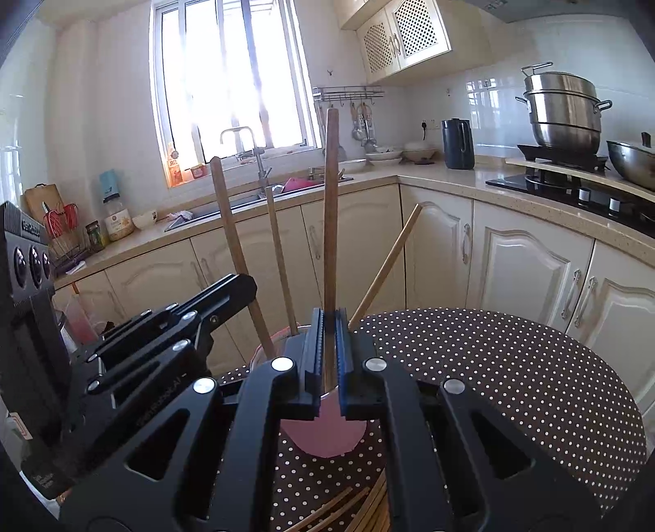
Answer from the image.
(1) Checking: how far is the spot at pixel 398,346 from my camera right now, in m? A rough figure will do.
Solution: 0.30
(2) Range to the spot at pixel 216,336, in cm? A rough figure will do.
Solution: 97
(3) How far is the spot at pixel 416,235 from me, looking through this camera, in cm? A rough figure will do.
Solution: 103
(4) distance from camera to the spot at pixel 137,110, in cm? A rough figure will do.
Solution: 96
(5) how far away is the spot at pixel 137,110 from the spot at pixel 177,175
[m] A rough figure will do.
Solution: 0.50
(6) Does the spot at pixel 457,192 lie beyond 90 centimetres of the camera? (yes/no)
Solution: no
